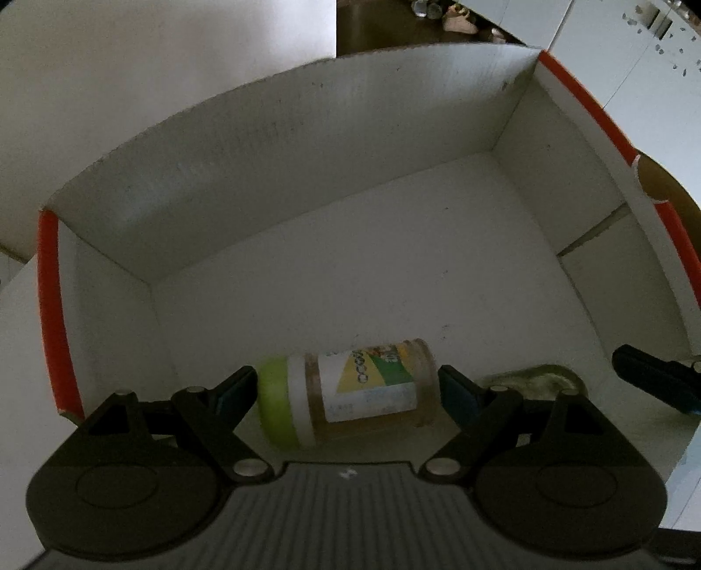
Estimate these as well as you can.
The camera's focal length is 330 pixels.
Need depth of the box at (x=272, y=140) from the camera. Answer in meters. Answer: approximately 0.137 m
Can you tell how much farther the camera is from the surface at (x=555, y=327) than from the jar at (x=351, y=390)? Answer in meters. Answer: approximately 0.059 m
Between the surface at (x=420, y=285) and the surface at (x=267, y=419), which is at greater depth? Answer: the surface at (x=420, y=285)
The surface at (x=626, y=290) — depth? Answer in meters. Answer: approximately 0.151 m
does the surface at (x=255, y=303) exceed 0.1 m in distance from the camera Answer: yes
